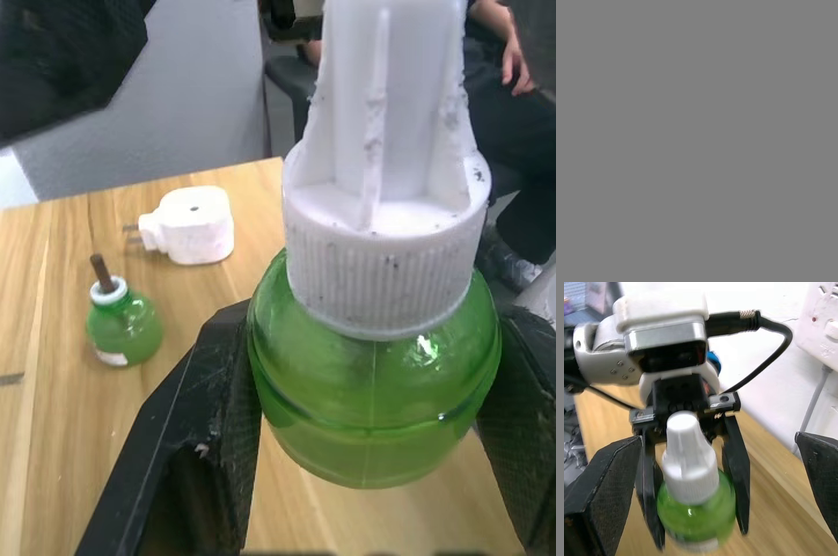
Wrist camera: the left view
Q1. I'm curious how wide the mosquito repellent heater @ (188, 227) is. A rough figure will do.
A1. Around 76 mm

